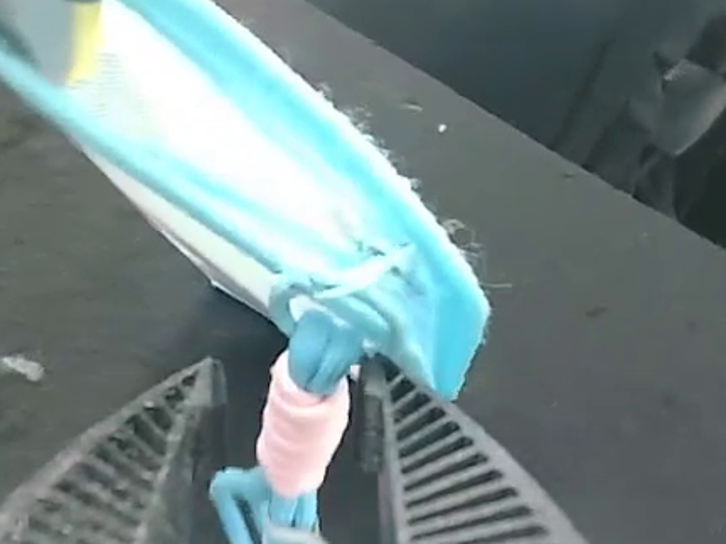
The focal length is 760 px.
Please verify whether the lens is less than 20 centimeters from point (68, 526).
yes
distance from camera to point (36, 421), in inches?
10.0
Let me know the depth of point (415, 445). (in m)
0.109
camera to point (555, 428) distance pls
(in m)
0.309
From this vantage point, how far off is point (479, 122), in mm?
457
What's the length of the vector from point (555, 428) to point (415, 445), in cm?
21.4
